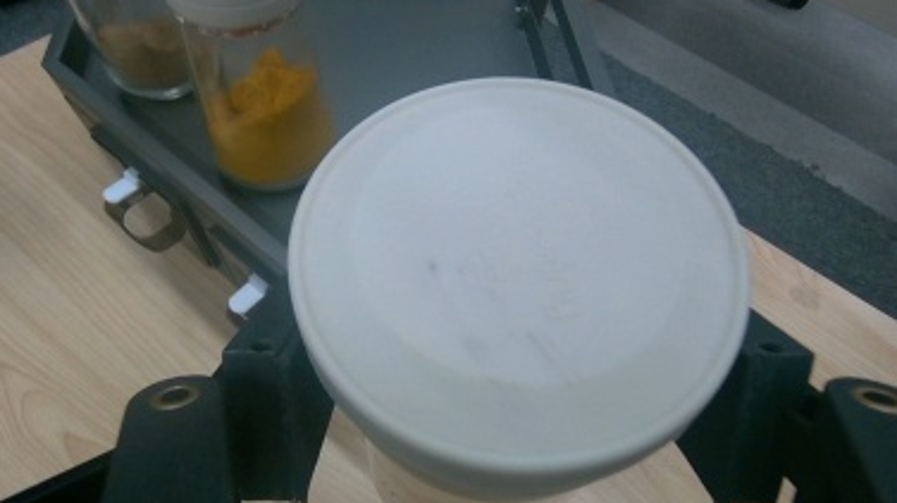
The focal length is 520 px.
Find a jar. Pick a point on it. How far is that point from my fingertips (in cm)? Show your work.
Where the fingertips would meet: at (483, 290), depth ≈ 11.2 cm
Jar: at (244, 44), depth ≈ 19.4 cm
Ahead = object depth - fingertip depth = 19.4 - 11.2 = 8.2 cm
Right of the fingertips ≈ -8.3 cm
Down from the fingertips ≈ -8.8 cm
Distance = √(ahead² + right² + down²) = √(8.2² + (-8.3)² + (-8.8)²) = 14.6 cm
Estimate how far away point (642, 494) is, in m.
0.324
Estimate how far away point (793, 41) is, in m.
1.554
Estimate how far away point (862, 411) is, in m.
0.060
